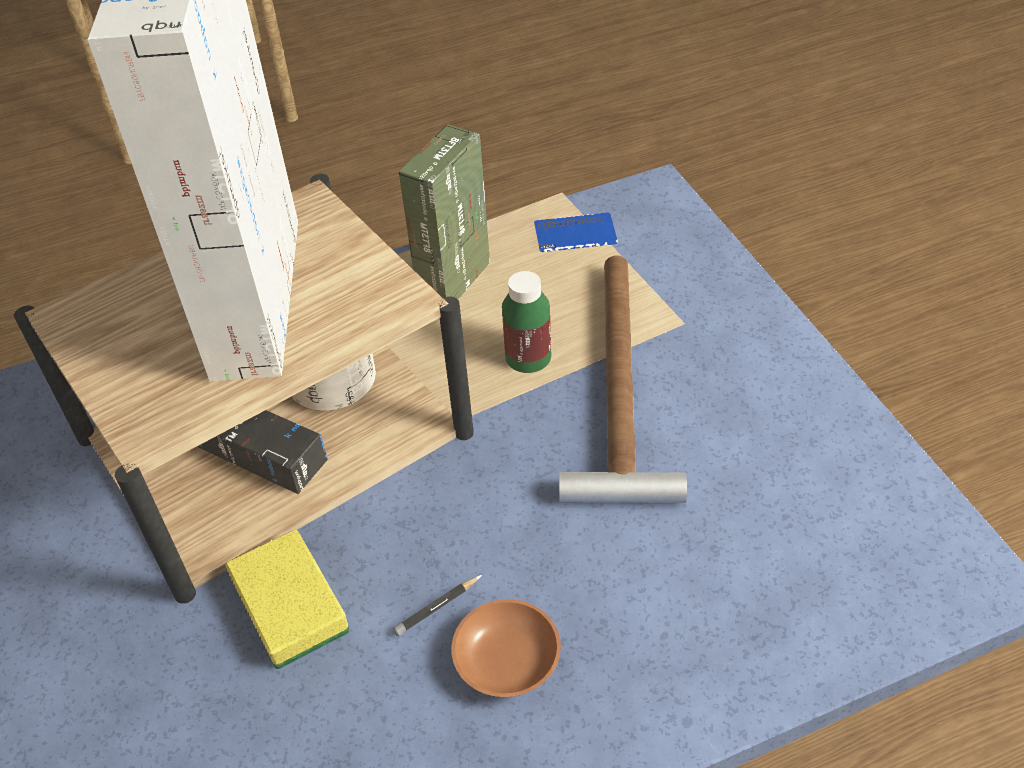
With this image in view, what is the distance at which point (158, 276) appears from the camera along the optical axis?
983 mm

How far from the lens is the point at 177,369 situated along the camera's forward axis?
2.971ft

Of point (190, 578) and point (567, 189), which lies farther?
point (567, 189)

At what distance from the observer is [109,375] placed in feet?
2.97

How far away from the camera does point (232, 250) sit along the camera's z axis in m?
0.80

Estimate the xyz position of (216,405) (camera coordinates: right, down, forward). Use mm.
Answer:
(-228, 17, 877)

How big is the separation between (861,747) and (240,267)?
1181mm

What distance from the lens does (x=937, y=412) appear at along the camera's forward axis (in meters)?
1.98

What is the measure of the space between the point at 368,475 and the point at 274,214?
25.2 centimetres

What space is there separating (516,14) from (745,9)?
587mm

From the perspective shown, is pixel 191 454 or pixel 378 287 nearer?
pixel 378 287

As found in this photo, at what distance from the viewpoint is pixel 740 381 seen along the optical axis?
1.09m

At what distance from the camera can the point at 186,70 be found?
692mm

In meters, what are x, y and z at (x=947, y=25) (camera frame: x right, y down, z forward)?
(1.078, -0.888, 2.815)

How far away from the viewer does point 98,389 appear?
2.935 feet

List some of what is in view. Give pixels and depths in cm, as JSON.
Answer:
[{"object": "card", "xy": [575, 232], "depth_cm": 125.1}, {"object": "bowl", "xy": [506, 648], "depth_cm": 90.6}]

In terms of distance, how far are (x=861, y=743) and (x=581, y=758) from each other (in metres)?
0.88
